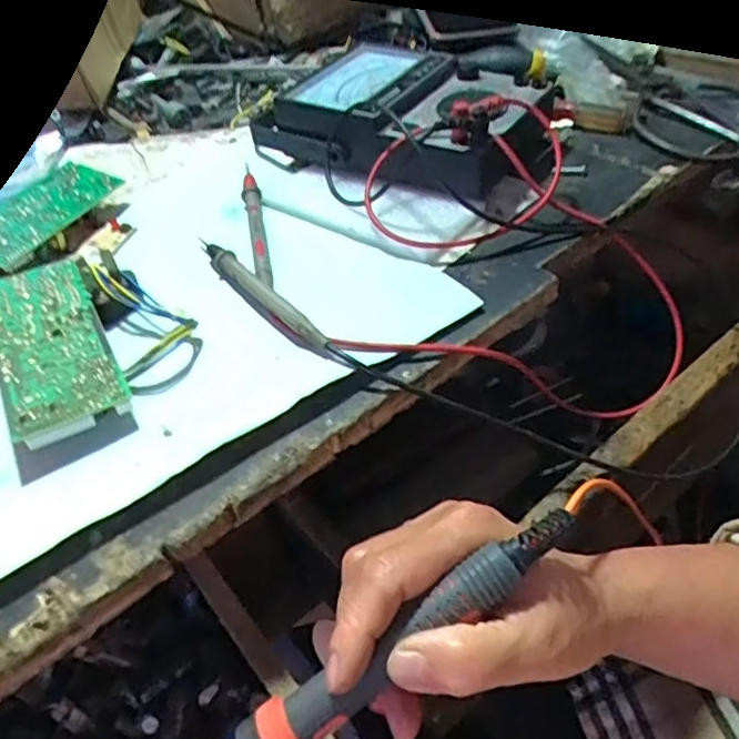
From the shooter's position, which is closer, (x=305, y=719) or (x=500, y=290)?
(x=305, y=719)

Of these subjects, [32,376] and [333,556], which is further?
[333,556]

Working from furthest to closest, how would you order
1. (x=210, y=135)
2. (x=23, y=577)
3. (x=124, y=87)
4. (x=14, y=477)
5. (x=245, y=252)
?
1. (x=124, y=87)
2. (x=210, y=135)
3. (x=245, y=252)
4. (x=14, y=477)
5. (x=23, y=577)

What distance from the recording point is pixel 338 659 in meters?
0.23

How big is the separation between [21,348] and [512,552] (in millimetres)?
262

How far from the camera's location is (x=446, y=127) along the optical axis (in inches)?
14.45

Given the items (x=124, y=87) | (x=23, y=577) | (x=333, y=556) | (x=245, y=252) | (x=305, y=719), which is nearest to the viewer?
(x=305, y=719)

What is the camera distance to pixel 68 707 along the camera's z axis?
1.193 ft

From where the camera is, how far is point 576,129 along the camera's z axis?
1.486 ft

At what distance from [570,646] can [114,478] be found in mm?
204

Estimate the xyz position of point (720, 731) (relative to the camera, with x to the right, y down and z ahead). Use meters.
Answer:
(0.224, 0.231, 0.418)

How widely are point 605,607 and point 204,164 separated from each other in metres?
0.38

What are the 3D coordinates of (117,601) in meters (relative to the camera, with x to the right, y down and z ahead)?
(-0.103, 0.095, 0.268)

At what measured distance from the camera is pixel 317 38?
0.55m

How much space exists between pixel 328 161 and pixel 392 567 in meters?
0.28

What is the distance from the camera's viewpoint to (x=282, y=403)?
1.018ft

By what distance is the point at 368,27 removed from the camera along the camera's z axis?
0.55m

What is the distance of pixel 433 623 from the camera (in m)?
0.24

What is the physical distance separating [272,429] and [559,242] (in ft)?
0.67

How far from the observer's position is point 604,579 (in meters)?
0.28

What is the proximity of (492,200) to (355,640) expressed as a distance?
27.9 centimetres

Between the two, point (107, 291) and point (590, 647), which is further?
point (107, 291)

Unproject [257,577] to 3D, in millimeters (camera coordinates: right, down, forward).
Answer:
(-82, 153, 481)
